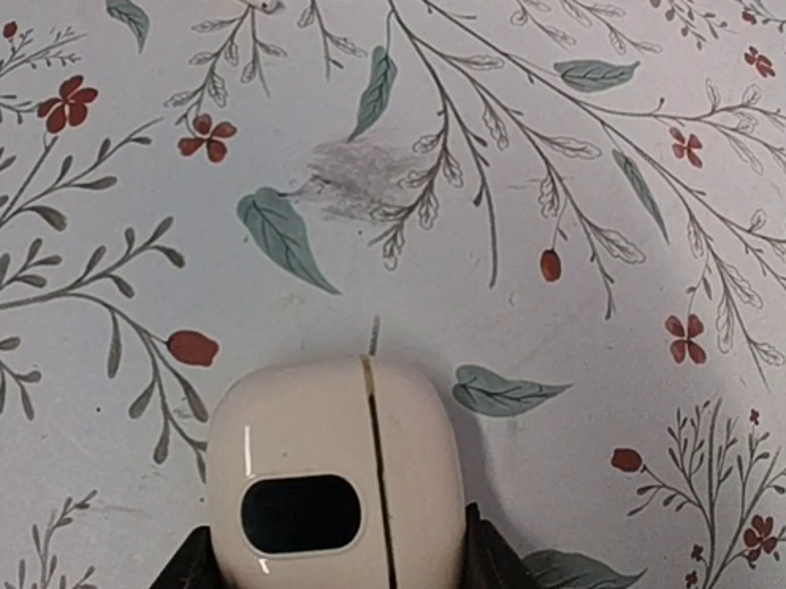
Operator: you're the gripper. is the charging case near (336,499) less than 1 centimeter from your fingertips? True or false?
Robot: False
